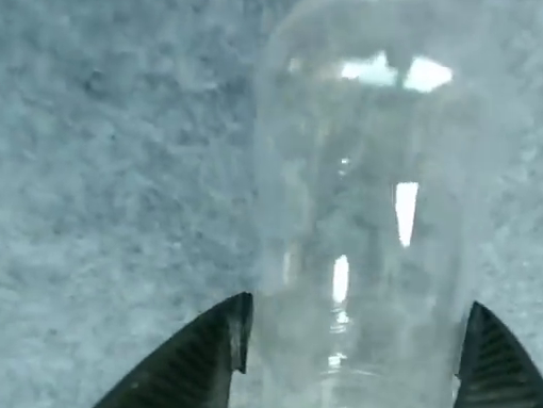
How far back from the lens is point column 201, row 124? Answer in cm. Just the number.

10.7

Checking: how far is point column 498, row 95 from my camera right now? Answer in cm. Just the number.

9.9

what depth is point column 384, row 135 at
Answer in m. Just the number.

0.104

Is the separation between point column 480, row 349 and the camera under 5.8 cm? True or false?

false

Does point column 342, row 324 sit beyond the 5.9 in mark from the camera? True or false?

false

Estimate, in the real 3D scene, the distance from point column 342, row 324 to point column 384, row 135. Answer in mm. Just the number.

48

